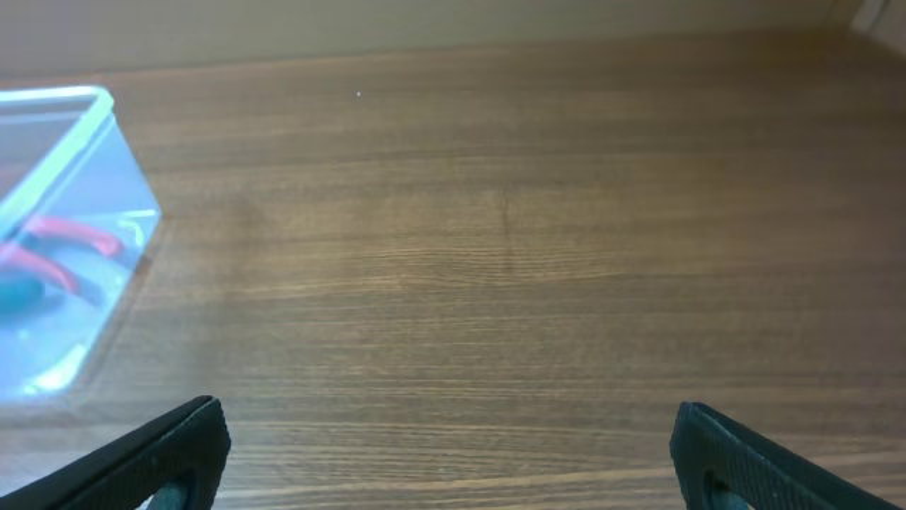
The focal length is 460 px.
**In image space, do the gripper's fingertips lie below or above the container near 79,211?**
Below

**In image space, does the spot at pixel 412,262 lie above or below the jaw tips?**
Above

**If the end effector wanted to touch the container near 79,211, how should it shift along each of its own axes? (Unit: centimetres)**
23.5 centimetres to the left / 2.4 centimetres down / 19.9 centimetres forward

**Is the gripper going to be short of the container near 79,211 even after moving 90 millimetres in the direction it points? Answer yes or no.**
Yes

